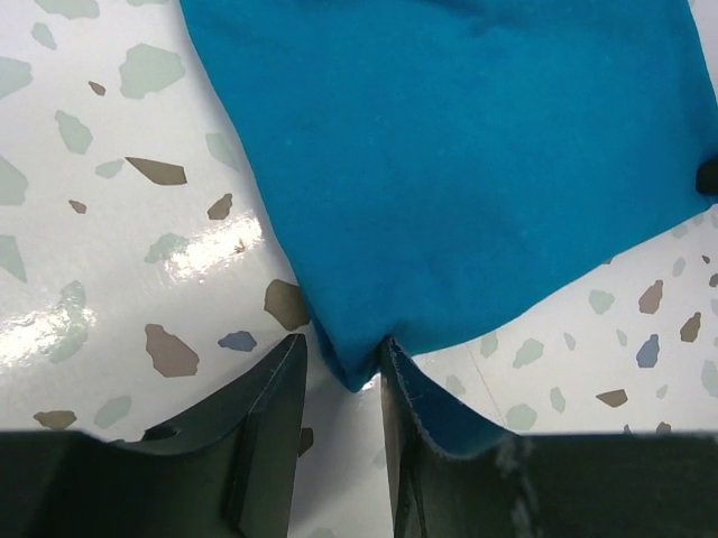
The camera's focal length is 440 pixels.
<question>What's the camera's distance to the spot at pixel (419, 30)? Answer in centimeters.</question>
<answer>Approximately 16.4 cm.</answer>
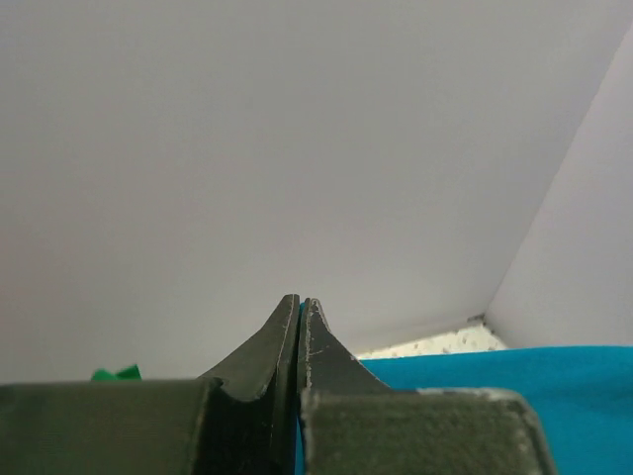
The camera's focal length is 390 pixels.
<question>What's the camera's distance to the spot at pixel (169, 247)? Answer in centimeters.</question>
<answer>Approximately 52.2 cm.</answer>
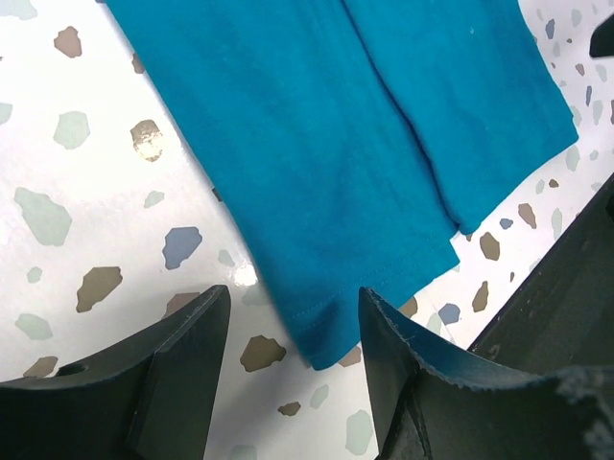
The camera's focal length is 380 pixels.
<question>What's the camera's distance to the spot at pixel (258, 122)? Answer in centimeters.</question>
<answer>Approximately 15.9 cm.</answer>
